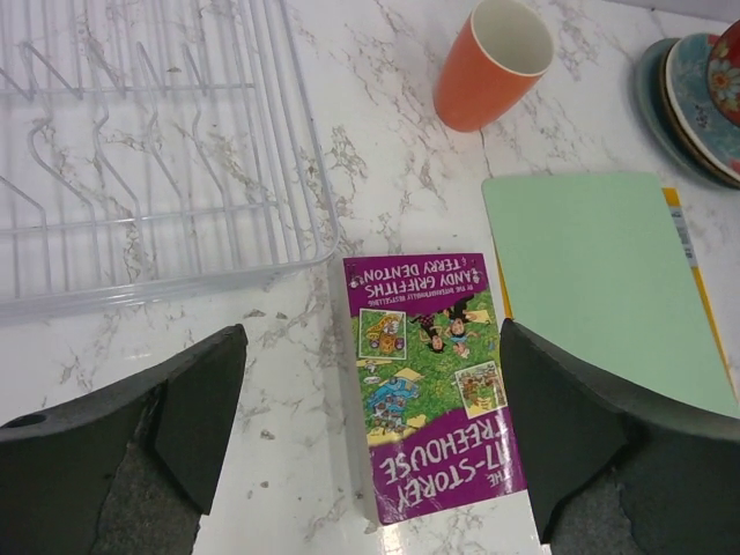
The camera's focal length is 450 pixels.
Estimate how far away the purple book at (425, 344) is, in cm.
34.4
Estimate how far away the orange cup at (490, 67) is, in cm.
39.7
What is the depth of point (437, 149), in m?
0.448
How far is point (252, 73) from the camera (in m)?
0.413
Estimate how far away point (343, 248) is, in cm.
39.1
